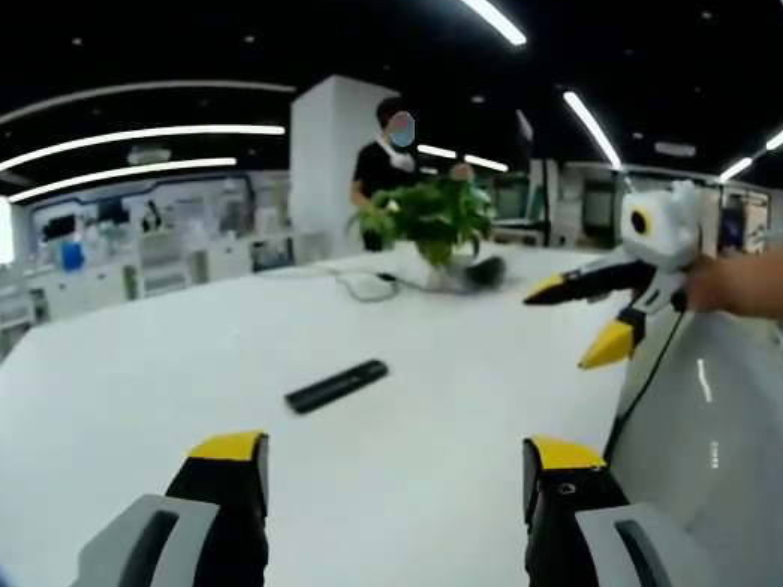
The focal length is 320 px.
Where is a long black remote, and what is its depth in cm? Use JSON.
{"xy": [315, 396], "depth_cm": 36.0}
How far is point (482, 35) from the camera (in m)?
2.38
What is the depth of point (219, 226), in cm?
338.4
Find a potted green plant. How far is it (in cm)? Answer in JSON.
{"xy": [440, 214], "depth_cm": 75.8}
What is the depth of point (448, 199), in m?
0.79
